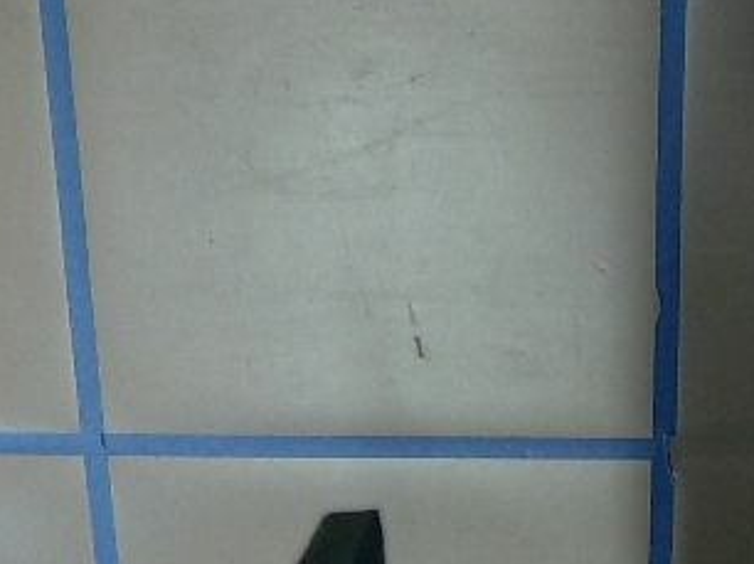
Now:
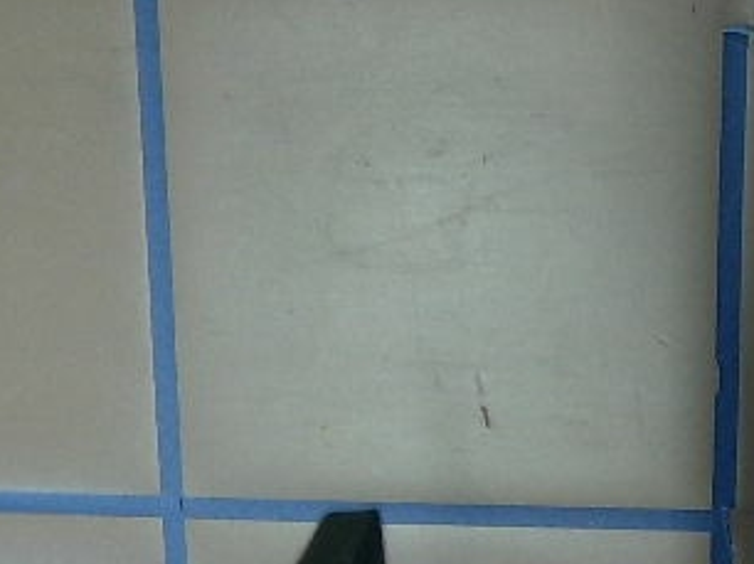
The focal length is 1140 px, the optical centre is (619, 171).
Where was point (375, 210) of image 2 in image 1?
[298, 134]
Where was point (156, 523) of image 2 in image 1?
[77, 461]
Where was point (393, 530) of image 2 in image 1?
[325, 465]
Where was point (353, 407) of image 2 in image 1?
[280, 339]
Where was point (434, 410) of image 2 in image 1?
[365, 341]
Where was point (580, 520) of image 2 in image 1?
[517, 451]
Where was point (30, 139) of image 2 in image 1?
out of view
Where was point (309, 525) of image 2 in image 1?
[237, 460]
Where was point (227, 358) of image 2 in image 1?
[146, 290]
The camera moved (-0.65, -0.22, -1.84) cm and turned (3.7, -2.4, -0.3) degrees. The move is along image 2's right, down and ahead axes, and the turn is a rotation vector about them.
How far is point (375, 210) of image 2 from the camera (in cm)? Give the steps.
In image 1: (298, 134)
Lens distortion: small
Corrected for the turn = (298, 134) rotated by (-3.7, 2.4, 0.3) degrees = (349, 206)
Parallax in x = 349 - 375 = -26 px
Pixels from centre = 349 - 619 = -270 px
Depth = (focal length * move right - pixels from centre * move ahead) / parallax = (1140 * (-0.65) - (-270) * (-1.84)) / (-26) = (-741 - 496.8) / (-26) = -1237.8 / (-26) = 47.6 cm
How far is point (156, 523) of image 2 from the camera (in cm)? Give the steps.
In image 1: (77, 461)
Lens distortion: small
Corrected for the turn = (77, 461) rotated by (-3.7, 2.4, 0.3) degrees = (123, 532)
Parallax in x = 123 - 156 = -33 px
Pixels from centre = 123 - 619 = -496 px
Depth = (focal length * move right - pixels from centre * move ahead) / parallax = (1140 * (-0.65) - (-496) * (-1.84)) / (-33) = (-741 - 912.64) / (-33) = -1653.64 / (-33) = 50.1 cm
